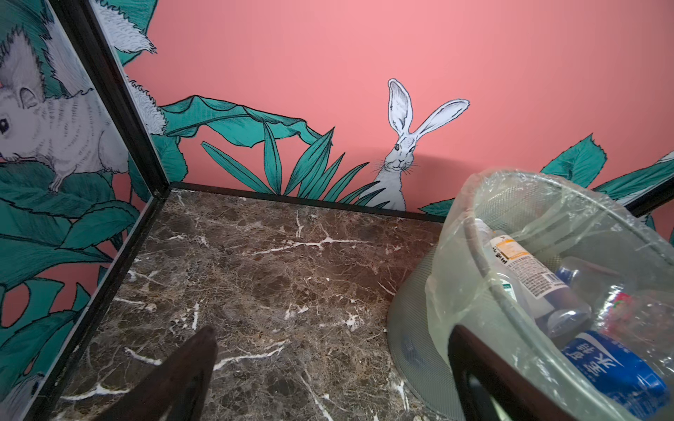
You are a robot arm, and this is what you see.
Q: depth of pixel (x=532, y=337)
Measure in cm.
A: 17
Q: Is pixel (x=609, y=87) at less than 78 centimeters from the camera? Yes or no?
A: yes
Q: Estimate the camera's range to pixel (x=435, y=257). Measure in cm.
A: 25
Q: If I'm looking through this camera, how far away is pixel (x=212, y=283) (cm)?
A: 42
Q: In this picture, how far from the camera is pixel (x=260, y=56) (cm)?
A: 38
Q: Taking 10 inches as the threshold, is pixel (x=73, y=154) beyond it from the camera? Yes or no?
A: yes
